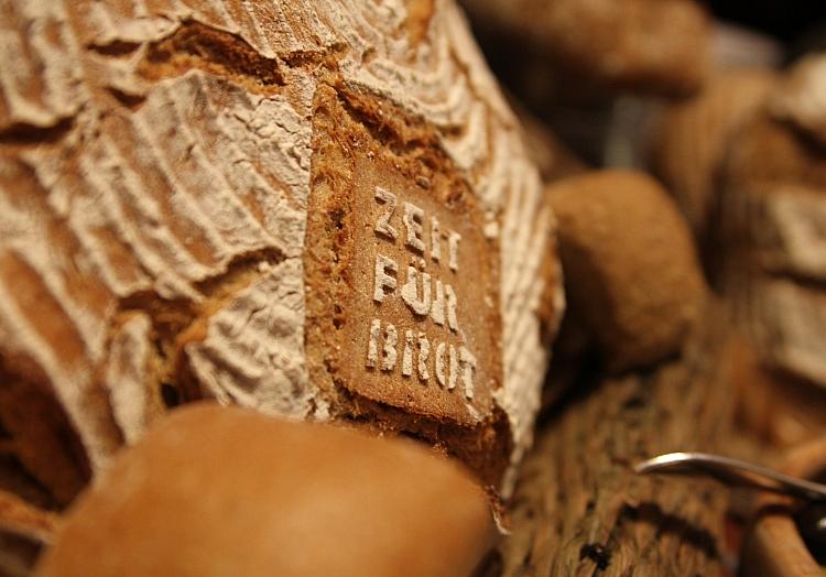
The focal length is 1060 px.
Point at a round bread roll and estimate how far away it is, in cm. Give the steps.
Pixel: (627, 265)
Edge pixels: (596, 173), (660, 358)
Size in pixels = √((660 - 596)² + (358 - 173)²) = 196 px
Real size ≈ 6.8 cm
Depth = focal length · real size / size in pixels = 1060 · 6.8 / 196 = 36.8 cm
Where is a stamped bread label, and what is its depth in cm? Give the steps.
Pixel: (410, 281)
Edge pixels: (348, 116), (445, 417)
Size in pixels = √((445 - 348)² + (417 - 116)²) = 316 px
Real size ≈ 8.2 cm
Depth = focal length · real size / size in pixels = 1060 · 8.2 / 316 = 27.5 cm
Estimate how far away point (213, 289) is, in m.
0.24
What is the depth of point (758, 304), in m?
0.45
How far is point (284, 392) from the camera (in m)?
0.25
